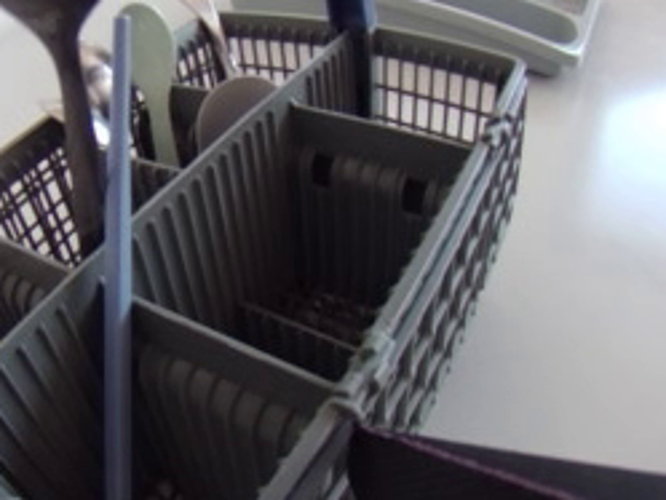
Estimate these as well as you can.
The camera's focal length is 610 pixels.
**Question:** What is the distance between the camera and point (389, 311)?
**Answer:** 13.8 centimetres

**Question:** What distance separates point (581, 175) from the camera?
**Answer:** 36.8 centimetres

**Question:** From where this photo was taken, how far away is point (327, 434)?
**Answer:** 11.8 centimetres

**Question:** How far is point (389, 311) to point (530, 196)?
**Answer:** 24.4 centimetres

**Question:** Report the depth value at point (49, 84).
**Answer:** 50.5 centimetres

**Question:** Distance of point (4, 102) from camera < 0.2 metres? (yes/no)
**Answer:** No

